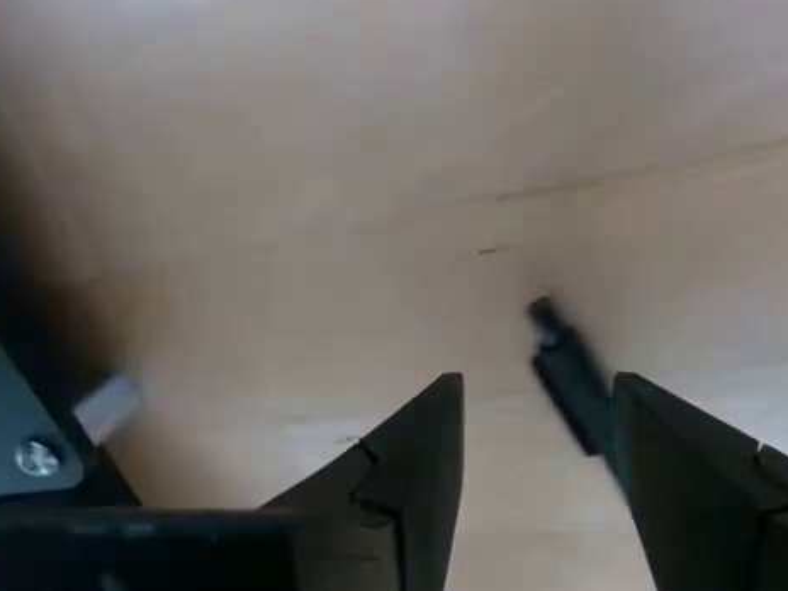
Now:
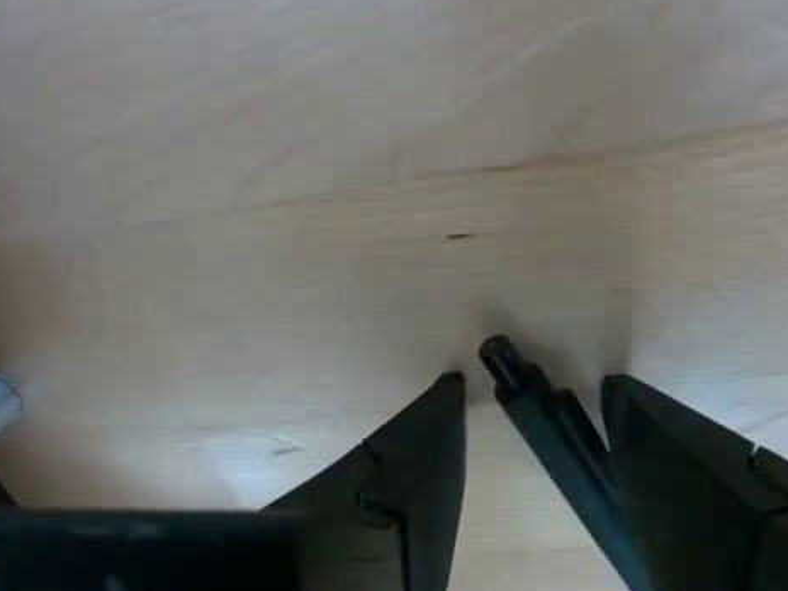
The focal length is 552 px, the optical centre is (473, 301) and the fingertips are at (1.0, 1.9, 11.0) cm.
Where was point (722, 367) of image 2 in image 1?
[731, 352]
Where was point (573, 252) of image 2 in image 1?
[589, 258]
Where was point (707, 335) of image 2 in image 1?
[715, 323]
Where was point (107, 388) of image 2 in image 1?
[212, 384]
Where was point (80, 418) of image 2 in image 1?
[191, 410]
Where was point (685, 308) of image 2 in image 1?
[692, 301]
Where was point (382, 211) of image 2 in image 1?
[429, 231]
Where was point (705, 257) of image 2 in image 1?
[704, 258]
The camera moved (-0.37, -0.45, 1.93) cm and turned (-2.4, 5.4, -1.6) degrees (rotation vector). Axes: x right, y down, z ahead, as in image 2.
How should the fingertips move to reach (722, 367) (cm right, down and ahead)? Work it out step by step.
In image 1: (731, 352)
Lens distortion: small
Without the rotation = (731, 352) rotated by (2.4, -5.4, 1.6) degrees = (668, 333)
Disparity in x = 668 − 722 = -54 px
Pixels from centre = 668 − 473 = 195 px
Depth = (focal length × move right − pixels from centre × move ahead) ÷ disparity = (552 × (-0.37) − 195 × 1.93) ÷ (-54) = (-204.24 − 376.35) ÷ (-54) = -580.59 ÷ (-54) = 10.8 cm
Right of the camera = (x − centre x) × depth ÷ focal length = (722 − 473) × 10.8 ÷ 552 = 4.9 cm
Down from the camera = (y − centre y) × depth ÷ focal length = (367 − 301) × 10.8 ÷ 552 = 1.3 cm
Offset = (right, down, depth) − fingertips = (4.9, 1.3, 10.8) − (1.0, 1.9, 11.0) = (3.9, -0.6, -0.2) cm
Between the fingers? maybe
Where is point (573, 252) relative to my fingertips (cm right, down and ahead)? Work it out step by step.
In image 1: (589, 258)
Lens distortion: small
Without the rotation = (589, 258) rotated by (2.4, -5.4, 1.6) degrees = (537, 238)
Disparity in x = 537 − 573 = -36 px
Pixels from centre = 537 − 473 = 64 px
Depth = (focal length × move right − pixels from centre × move ahead) ÷ disparity = (552 × (-0.37) − 64 × 1.93) ÷ (-36) = (-204.24 − 123.52) ÷ (-36) = -327.76 ÷ (-36) = 9.1 cm
Right of the camera = (x − centre x) × depth ÷ focal length = (573 − 473) × 9.1 ÷ 552 = 1.6 cm
Down from the camera = (y − centre y) × depth ÷ focal length = (252 − 301) × 9.1 ÷ 552 = -0.8 cm
Offset = (right, down, depth) − fingertips = (1.6, -0.8, 9.1) − (1.0, 1.9, 11.0) = (0.6, -2.7, -1.9) cm
Between the fingers? no
